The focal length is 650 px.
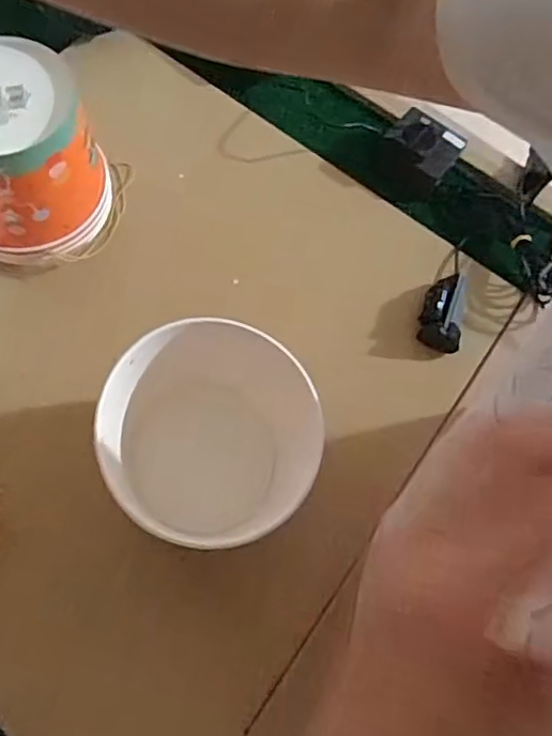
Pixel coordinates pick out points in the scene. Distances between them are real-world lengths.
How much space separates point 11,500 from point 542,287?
1.826ft

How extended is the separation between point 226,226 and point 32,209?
0.265 m

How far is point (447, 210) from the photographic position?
744 millimetres

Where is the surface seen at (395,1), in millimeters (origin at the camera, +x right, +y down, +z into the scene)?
(57, -175, 289)

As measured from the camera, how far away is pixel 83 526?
1.927ft

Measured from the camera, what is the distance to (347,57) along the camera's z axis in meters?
0.311

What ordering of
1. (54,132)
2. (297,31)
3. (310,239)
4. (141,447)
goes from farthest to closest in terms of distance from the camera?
(310,239), (141,447), (54,132), (297,31)

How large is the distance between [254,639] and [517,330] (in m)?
0.387

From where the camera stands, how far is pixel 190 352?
2.002 ft

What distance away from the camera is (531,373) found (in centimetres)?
32.5

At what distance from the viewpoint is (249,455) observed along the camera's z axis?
2.029ft

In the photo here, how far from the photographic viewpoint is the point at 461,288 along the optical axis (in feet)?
2.263

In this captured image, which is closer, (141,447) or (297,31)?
(297,31)

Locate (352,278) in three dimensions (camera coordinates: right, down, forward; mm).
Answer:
(89, -113, 780)

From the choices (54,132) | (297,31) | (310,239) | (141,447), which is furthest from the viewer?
(310,239)

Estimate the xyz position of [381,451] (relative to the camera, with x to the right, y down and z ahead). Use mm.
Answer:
(95, 71, 637)

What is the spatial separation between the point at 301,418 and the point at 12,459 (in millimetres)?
259

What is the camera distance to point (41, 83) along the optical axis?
0.516 meters

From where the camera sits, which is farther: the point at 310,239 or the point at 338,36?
the point at 310,239

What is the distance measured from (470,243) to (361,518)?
32.9 cm

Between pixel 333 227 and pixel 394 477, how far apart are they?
0.289m

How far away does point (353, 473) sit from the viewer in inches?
25.01

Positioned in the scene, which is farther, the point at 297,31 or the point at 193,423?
the point at 193,423
